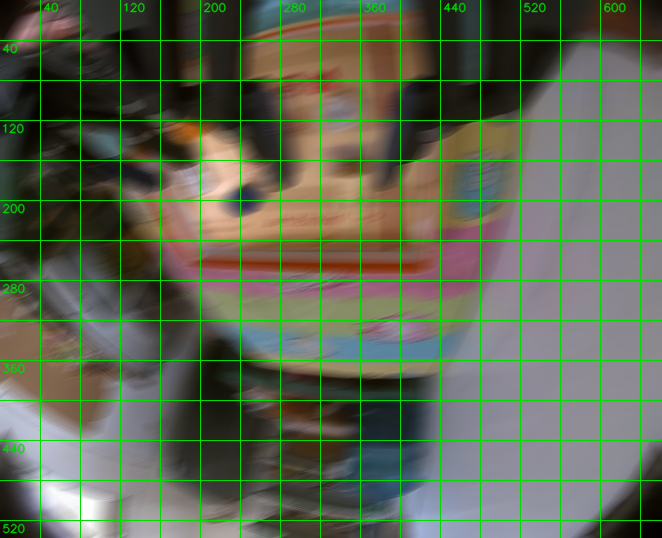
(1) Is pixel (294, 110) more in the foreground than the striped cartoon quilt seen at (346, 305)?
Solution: Yes.
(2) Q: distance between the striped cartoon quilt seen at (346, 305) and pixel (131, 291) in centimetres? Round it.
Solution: Around 129 centimetres.
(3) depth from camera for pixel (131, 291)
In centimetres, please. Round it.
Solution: Around 103 centimetres.
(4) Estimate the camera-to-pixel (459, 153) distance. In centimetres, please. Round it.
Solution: Around 18 centimetres.
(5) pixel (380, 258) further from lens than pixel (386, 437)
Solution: No.
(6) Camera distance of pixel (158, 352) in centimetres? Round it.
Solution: Around 125 centimetres.
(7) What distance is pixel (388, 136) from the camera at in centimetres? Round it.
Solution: Around 9 centimetres.
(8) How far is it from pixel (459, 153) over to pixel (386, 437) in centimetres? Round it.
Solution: Around 91 centimetres.
